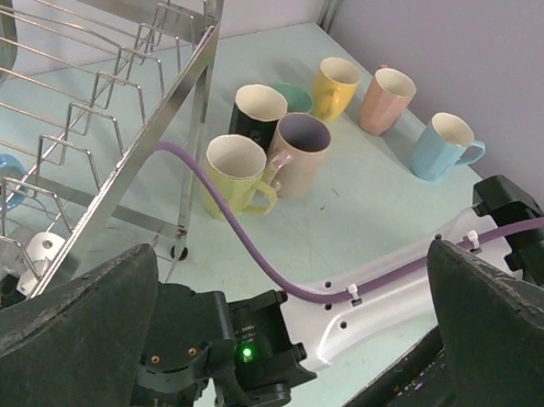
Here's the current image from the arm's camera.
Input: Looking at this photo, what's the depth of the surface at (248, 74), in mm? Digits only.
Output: 950
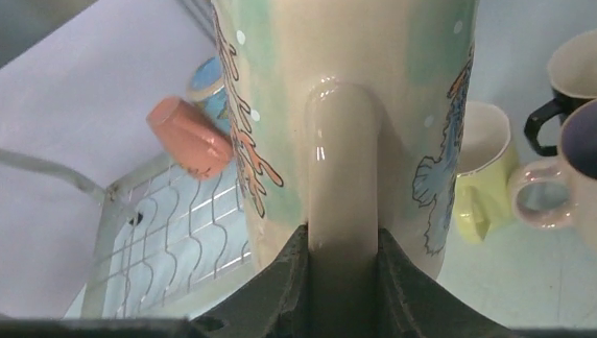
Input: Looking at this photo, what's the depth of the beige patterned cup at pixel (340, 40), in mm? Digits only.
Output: 104
